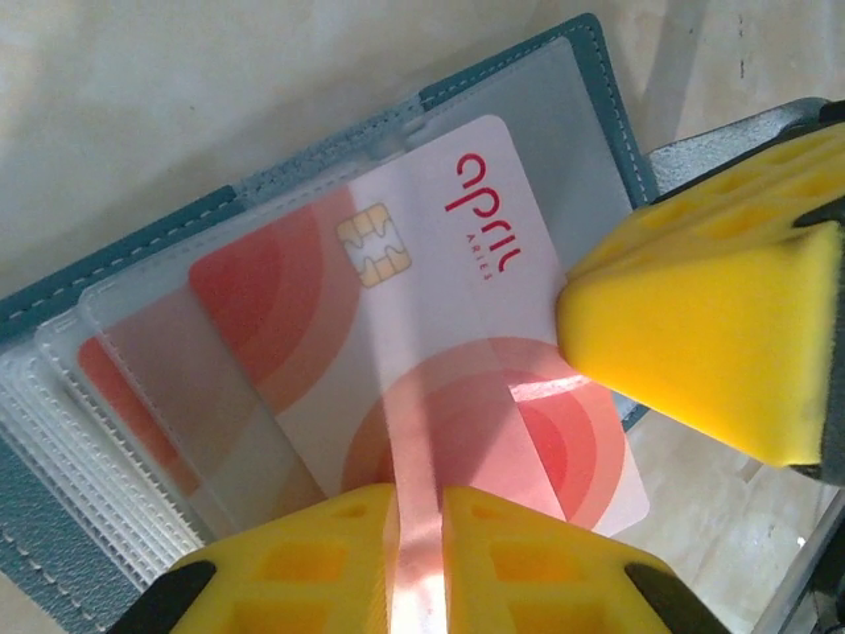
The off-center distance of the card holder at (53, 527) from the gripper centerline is 54 millimetres to the left.
